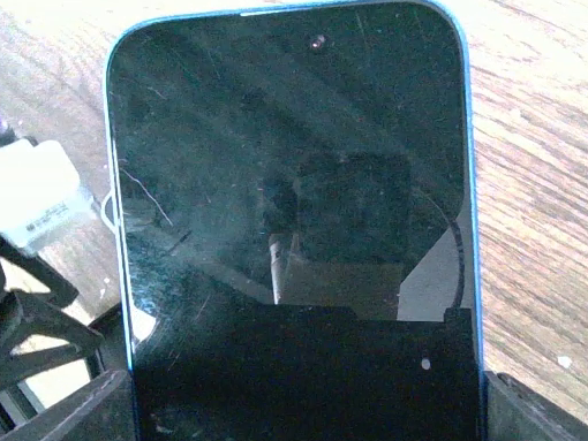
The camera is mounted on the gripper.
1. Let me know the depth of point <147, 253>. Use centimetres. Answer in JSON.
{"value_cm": 9.0}
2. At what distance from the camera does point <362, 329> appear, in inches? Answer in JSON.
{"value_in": 3.4}
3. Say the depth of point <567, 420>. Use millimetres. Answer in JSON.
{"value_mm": 67}
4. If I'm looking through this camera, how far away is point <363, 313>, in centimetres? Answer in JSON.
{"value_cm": 8.5}
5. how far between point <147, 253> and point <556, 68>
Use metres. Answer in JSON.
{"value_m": 0.282}
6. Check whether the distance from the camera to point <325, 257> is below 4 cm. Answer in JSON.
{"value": false}
